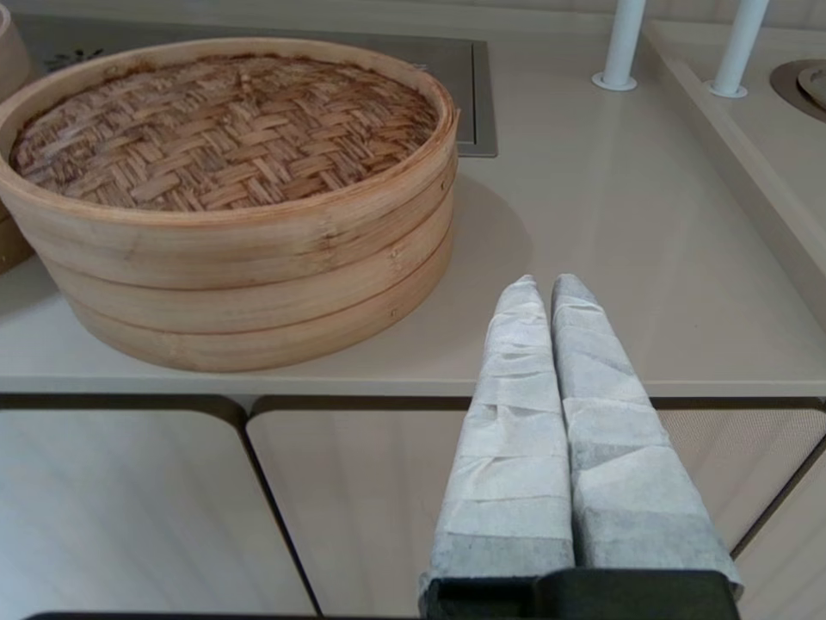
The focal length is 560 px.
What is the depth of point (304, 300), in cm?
29.7
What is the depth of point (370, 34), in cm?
77.6
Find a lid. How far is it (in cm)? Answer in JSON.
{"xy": [218, 129], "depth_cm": 33.5}
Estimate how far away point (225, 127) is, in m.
0.336
